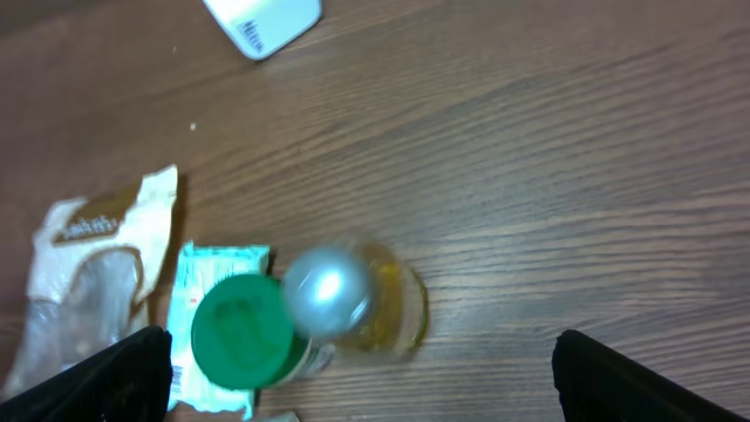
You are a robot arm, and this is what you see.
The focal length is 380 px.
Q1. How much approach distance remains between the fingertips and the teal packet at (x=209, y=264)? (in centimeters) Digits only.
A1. 17.7

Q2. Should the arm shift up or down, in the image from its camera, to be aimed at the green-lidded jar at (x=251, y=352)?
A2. down

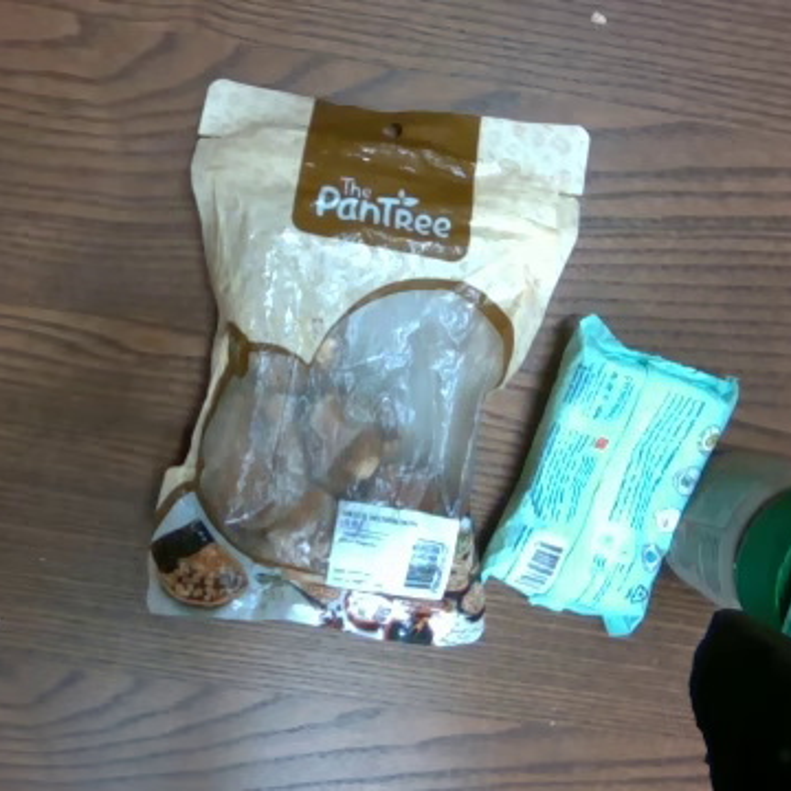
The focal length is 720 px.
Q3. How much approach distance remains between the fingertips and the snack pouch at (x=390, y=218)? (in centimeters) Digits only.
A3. 20.9

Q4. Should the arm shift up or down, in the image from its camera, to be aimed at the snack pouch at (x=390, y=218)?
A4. up

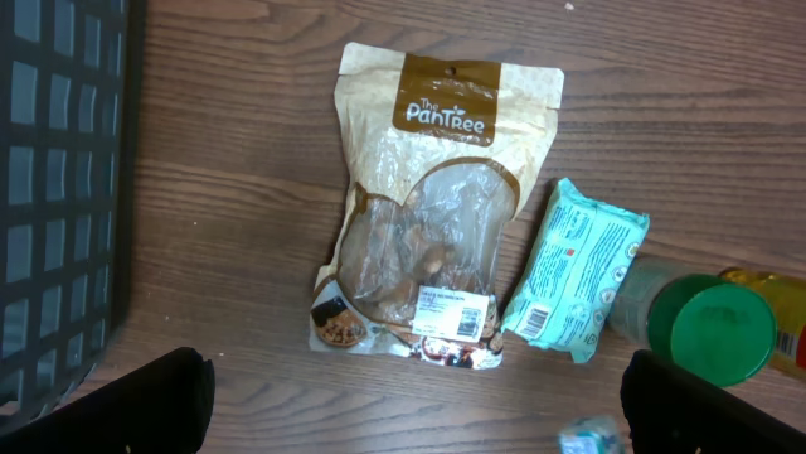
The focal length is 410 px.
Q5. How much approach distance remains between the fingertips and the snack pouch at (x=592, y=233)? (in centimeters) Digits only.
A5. 18.8

